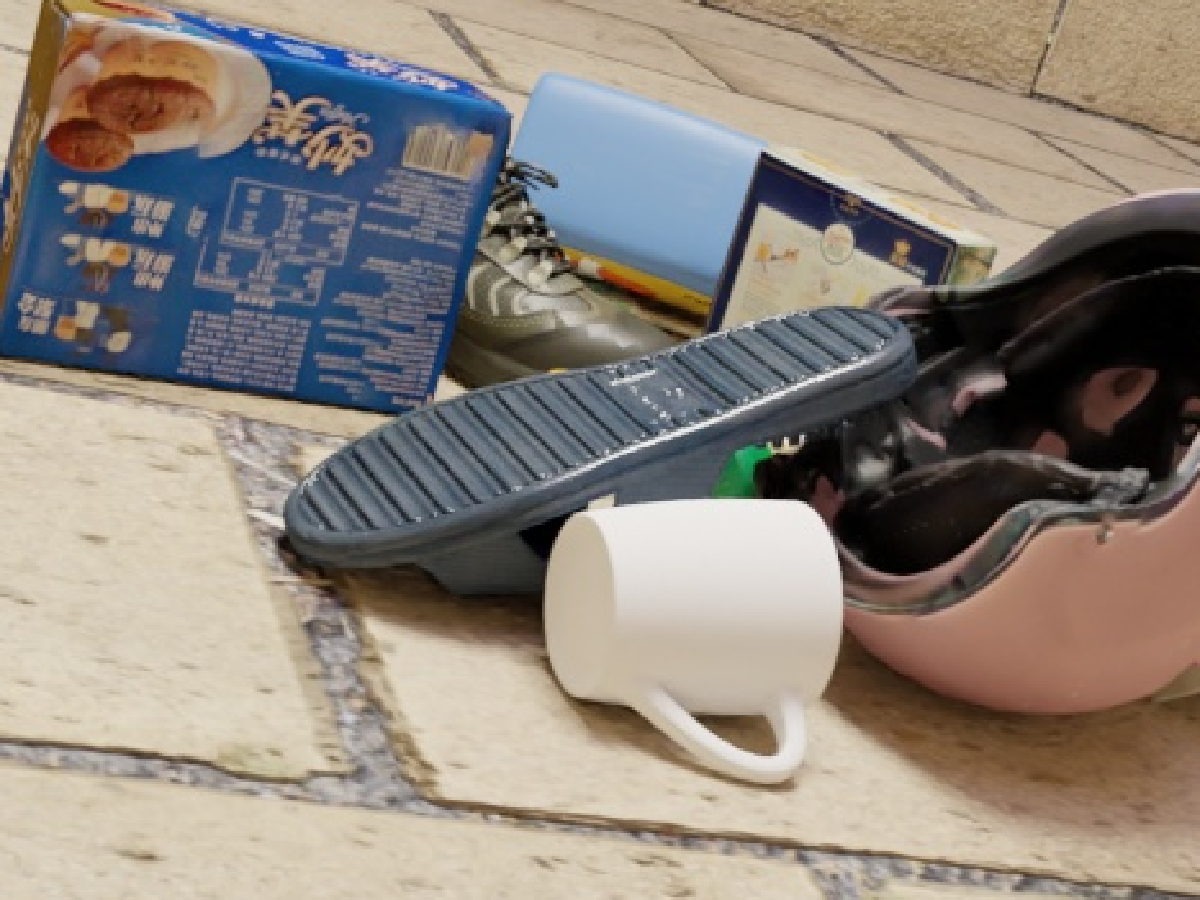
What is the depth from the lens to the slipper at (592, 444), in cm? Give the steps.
Edges: (283, 540), (908, 387)
Actual size parallel to the image plane ≈ 25.7 cm
Size in pixels = √((908 - 283)² + (540 - 387)²) = 643 px
Focal length ≈ 2360 px
Distance = focal length × actual size / size in pixels = 2360 × 25.7 / 643 = 94.3 cm
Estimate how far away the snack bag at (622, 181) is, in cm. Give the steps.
Edges: (510, 148), (738, 227)
Actual size parallel to the image plane ≈ 15.0 cm
Size in pixels = √((738 - 510)² + (227 - 148)²) = 241 px
Distance = focal length × actual size / size in pixels = 2360 × 15.0 / 241 = 146.9 cm
